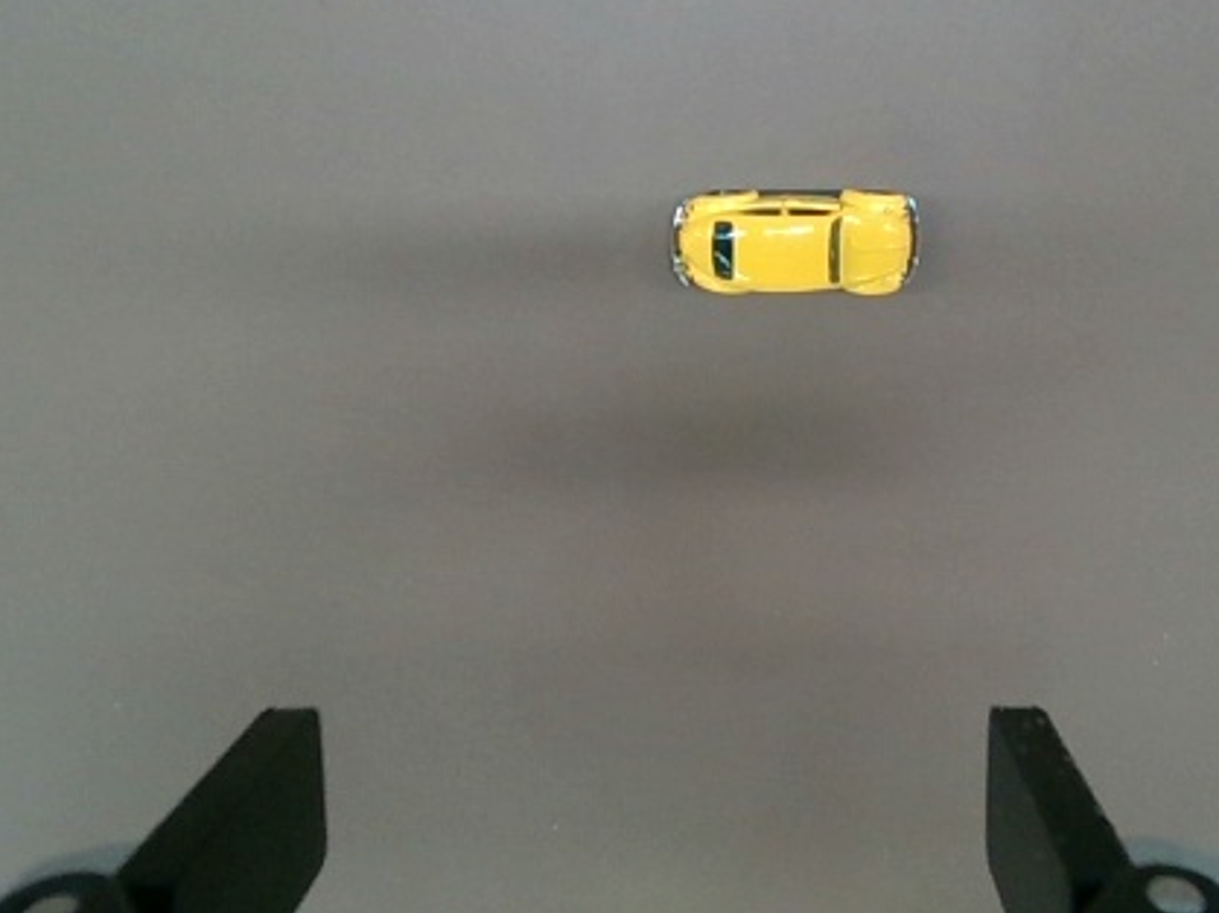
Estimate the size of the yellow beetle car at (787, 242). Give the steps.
Real span: about 11.0 cm
Endpoints: (672, 242), (917, 242)
Span in pixels = 917 - 672 = 245 px
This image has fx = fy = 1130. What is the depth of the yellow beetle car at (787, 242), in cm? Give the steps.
Depth = focal length * real span / span in pixels = 1130 * 11.0 / 245 = 50.7 cm
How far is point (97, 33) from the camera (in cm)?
49.8
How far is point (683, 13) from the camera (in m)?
0.500
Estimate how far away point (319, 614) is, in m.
0.574
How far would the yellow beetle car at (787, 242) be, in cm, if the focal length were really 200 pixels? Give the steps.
Depth = focal length * real span / span in pixels = 200 * 11.0 / 245 = 9.0 cm
